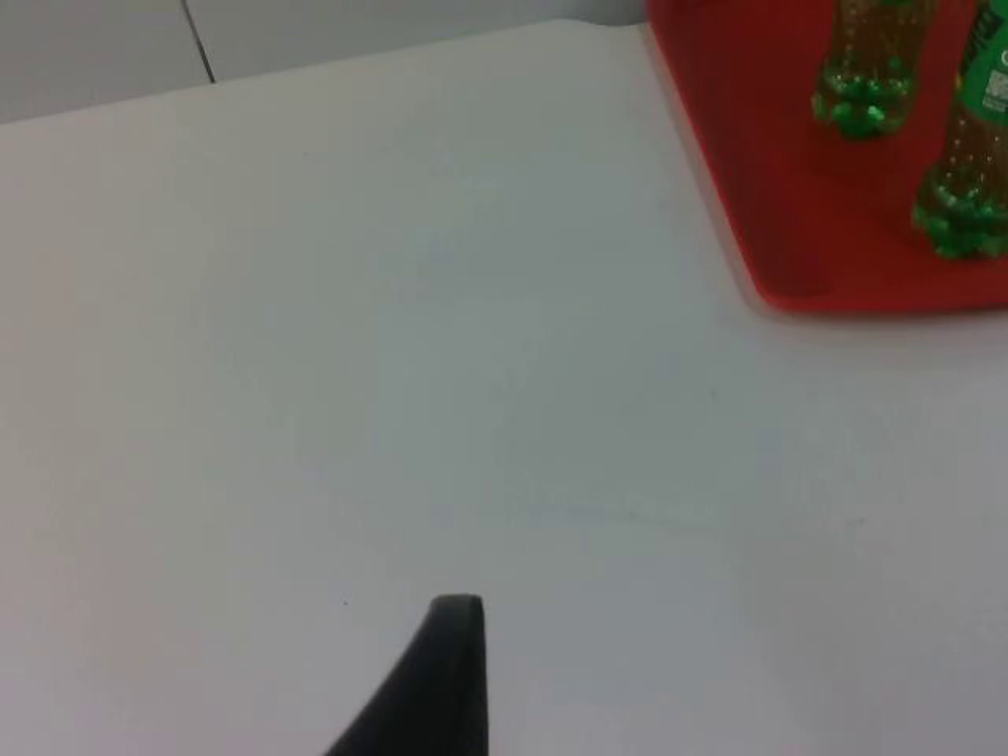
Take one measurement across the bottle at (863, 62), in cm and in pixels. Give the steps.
Physical size ≈ 5.4 cm
Edges: (827, 53), (915, 75)
Size in pixels = sqrt((915 - 827)^2 + (75 - 53)^2) = 91 px
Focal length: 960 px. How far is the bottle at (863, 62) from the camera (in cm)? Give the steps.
Depth = focal length * physical size / size in pixels = 960 * 5.4 / 91 = 57.0 cm
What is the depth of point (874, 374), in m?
0.497
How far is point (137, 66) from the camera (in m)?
0.689
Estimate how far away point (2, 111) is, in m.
0.690
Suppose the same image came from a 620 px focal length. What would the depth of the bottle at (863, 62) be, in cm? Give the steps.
Depth = focal length * physical size / size in pixels = 620 * 5.4 / 91 = 36.8 cm
